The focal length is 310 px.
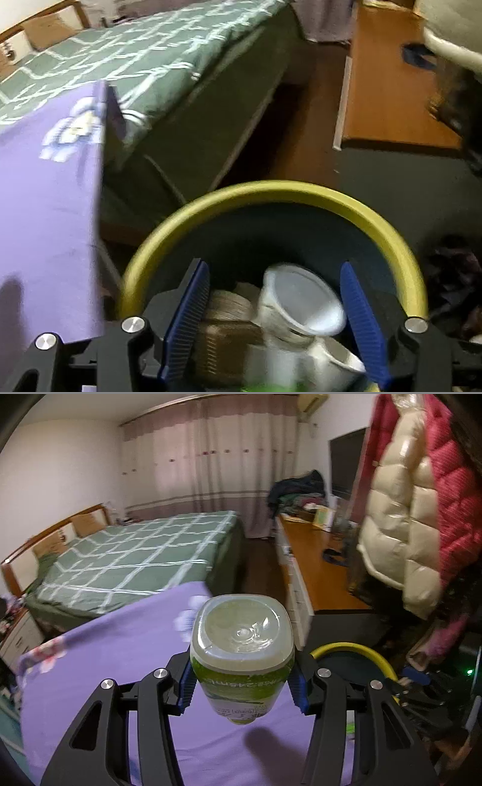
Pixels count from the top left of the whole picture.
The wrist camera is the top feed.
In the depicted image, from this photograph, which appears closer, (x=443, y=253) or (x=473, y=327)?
(x=473, y=327)

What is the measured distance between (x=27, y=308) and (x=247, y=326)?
0.196 m

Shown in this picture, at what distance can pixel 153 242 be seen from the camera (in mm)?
266

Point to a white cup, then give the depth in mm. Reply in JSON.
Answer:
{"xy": [302, 303], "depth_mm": 289}

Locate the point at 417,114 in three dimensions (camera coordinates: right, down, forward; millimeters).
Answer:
(358, -168, 535)

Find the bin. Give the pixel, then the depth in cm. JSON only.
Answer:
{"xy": [276, 191], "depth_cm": 28.5}

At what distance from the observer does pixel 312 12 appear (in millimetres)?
2311

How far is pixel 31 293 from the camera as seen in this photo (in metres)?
0.190

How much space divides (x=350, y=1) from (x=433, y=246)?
93.11 inches

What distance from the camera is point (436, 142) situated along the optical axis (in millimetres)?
468

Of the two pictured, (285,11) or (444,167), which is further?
(285,11)

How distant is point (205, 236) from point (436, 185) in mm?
468

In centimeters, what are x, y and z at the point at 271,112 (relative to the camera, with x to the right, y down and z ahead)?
(17.9, -51.2, 182.3)

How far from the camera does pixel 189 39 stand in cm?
117.2

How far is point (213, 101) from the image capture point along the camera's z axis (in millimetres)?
978

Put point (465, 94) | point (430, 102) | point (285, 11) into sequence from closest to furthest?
point (465, 94) → point (430, 102) → point (285, 11)

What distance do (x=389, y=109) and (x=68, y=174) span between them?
22.95 inches

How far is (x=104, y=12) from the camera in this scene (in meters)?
2.685

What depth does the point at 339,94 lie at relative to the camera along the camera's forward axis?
1851mm
